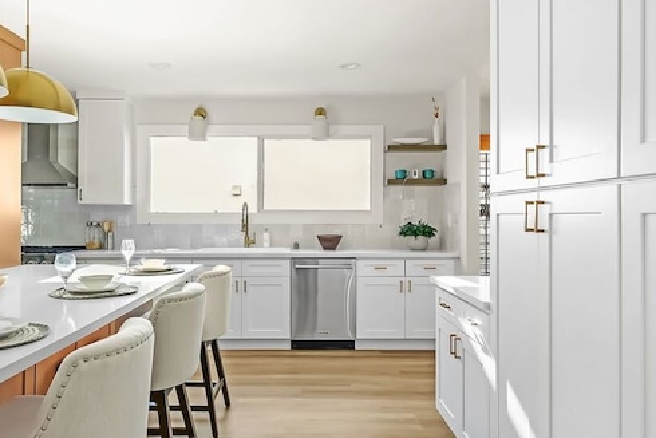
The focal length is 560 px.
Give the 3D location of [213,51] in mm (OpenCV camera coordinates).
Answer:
(-839, -1223, 4054)

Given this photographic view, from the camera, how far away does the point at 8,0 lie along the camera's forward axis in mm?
3124

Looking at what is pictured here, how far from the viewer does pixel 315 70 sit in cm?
456

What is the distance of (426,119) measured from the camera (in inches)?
221

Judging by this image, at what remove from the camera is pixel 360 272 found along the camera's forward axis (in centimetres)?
499

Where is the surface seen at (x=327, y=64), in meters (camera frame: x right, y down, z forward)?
(-0.01, -1.21, 4.42)

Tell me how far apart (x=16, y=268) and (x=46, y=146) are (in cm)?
230

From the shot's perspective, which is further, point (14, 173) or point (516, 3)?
point (14, 173)

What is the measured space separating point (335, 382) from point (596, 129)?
295 centimetres

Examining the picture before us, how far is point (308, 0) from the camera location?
3.17 m

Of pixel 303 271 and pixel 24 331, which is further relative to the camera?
pixel 303 271

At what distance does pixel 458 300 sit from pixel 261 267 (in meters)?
2.58

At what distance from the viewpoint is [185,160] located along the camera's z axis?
5.61 metres

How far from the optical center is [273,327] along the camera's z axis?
495 cm

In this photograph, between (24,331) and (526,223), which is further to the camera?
(526,223)

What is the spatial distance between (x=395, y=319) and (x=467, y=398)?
2426 mm

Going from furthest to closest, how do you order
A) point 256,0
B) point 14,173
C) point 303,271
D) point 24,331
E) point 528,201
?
point 303,271 → point 14,173 → point 256,0 → point 528,201 → point 24,331

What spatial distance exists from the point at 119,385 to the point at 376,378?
9.96 ft

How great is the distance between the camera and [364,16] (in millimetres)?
3415

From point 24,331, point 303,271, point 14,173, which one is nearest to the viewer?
point 24,331

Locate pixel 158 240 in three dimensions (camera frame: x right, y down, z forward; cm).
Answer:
(-172, 22, 554)

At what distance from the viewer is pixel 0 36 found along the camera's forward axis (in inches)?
139

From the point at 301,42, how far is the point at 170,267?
5.89 ft
